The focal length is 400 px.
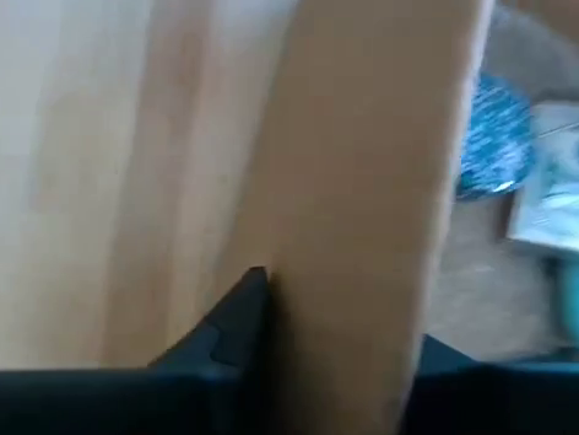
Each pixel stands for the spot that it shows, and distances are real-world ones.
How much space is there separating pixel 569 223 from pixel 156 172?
21.1cm

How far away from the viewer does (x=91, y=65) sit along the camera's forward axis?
18.5 centimetres

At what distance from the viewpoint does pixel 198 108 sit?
0.202 meters

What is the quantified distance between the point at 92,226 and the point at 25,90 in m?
0.069

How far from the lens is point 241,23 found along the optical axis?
215mm

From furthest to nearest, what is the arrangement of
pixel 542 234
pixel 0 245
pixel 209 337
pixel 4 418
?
1. pixel 542 234
2. pixel 0 245
3. pixel 209 337
4. pixel 4 418

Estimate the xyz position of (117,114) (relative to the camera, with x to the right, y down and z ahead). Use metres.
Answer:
(-0.084, -0.050, 0.187)

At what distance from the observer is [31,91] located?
0.173m

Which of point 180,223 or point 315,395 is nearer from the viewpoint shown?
point 315,395

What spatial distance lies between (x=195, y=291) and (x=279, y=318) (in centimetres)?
10.7

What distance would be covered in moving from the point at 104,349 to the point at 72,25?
15.4cm

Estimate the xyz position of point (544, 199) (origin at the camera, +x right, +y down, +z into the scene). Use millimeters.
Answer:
(131, -9, 216)

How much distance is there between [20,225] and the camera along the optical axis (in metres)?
0.165

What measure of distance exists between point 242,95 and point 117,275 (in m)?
0.112

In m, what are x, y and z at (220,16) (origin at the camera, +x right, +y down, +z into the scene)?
(-0.038, -0.108, 0.211)

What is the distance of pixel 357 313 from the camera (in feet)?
0.228

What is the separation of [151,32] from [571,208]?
233mm

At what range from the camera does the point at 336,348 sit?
71 mm

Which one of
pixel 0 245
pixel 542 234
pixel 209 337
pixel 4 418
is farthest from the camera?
pixel 542 234

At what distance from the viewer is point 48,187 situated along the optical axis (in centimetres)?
17.2

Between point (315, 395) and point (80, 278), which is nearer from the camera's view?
point (315, 395)

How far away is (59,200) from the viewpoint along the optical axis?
0.567ft

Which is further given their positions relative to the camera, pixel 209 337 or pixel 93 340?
pixel 93 340
